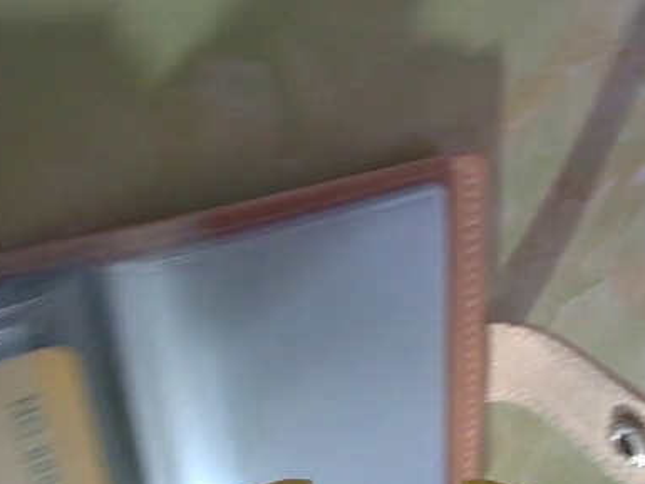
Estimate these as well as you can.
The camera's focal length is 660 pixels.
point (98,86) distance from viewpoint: 9.0cm.
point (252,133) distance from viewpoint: 10.4cm.
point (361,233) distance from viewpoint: 10.8cm.
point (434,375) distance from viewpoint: 12.9cm.
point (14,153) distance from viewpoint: 8.6cm.
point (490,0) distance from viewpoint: 12.6cm.
